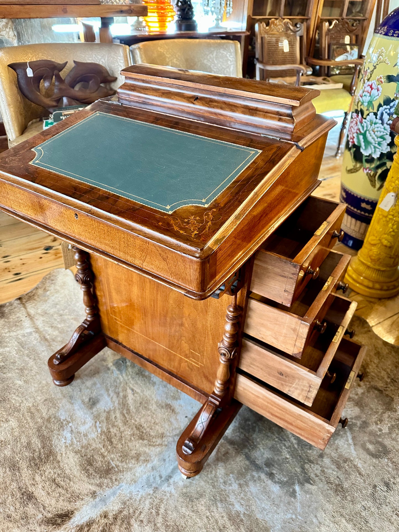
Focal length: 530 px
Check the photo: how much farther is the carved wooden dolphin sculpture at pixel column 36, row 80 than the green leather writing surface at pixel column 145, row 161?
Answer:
Approximately 2.9 feet.
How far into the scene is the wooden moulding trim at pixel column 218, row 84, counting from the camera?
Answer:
Approximately 3.9 feet.
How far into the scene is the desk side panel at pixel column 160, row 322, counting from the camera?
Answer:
Approximately 4.4 feet.
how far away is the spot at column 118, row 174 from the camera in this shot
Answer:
Approximately 3.4 feet.
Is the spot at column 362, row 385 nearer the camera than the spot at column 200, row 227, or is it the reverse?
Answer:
The spot at column 200, row 227.
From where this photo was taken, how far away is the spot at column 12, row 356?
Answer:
Approximately 5.2 feet.
